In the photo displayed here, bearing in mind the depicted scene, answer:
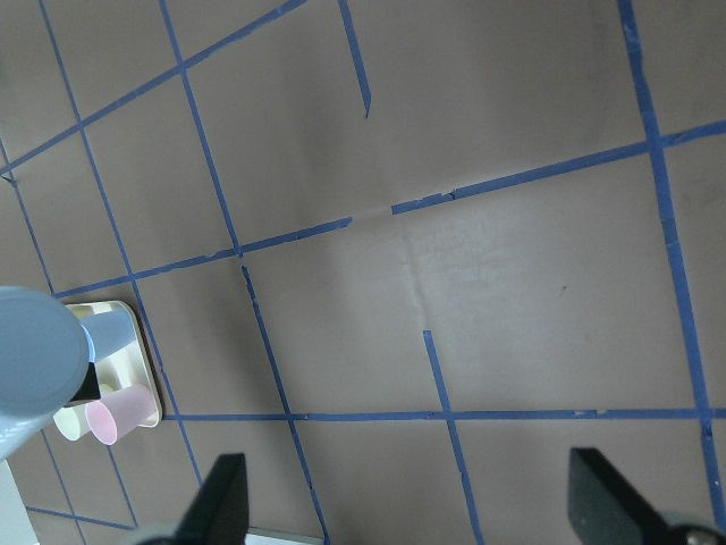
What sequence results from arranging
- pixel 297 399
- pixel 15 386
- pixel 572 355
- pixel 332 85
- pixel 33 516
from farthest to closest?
pixel 33 516 → pixel 297 399 → pixel 332 85 → pixel 572 355 → pixel 15 386

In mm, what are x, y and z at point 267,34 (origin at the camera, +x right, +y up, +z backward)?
(-109, 265, -587)

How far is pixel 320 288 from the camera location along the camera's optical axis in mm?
640

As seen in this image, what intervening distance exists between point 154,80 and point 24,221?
0.448 m

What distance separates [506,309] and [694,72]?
254 millimetres

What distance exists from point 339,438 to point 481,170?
390 millimetres

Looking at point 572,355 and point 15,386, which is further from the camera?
point 572,355

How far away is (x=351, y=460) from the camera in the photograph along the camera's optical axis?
68.6 cm

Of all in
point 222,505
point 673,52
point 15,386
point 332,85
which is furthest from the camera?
point 332,85

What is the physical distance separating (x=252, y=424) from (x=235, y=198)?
0.329 meters

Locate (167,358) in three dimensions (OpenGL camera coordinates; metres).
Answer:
(-0.312, -0.135, -0.830)

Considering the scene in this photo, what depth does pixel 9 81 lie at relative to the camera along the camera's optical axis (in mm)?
855

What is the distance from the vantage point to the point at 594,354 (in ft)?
1.625

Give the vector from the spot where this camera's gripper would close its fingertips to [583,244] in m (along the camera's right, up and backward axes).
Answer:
(0.185, 0.083, -0.316)

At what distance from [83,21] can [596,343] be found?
0.775 metres

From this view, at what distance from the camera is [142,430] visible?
91.9 centimetres

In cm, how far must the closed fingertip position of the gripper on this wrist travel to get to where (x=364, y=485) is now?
57.0

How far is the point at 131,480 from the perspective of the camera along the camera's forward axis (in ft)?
3.226

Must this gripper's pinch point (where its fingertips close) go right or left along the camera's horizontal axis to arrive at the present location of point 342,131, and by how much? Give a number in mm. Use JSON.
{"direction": "left", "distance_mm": 37}

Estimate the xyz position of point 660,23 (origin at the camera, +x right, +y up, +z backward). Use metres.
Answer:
(0.228, 0.193, -0.406)

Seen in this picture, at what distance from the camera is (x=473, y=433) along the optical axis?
0.583 m

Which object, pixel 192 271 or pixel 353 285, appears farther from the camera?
pixel 192 271

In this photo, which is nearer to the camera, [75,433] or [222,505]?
[222,505]

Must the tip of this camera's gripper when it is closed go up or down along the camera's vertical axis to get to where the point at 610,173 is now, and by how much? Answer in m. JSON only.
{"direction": "up", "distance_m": 0.142}

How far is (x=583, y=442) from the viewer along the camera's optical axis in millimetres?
523

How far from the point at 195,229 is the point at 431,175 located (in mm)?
357

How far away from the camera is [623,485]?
122 mm
